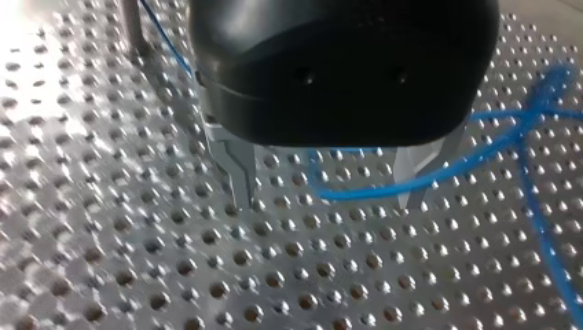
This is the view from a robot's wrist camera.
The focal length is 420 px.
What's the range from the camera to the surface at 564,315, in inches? 9.3 inches
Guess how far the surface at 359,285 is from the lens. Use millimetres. 224 millimetres
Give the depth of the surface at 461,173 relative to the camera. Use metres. 0.276 metres
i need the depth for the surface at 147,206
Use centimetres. 22.5 centimetres
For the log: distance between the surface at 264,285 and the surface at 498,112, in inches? 8.7 inches
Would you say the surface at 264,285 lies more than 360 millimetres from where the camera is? no
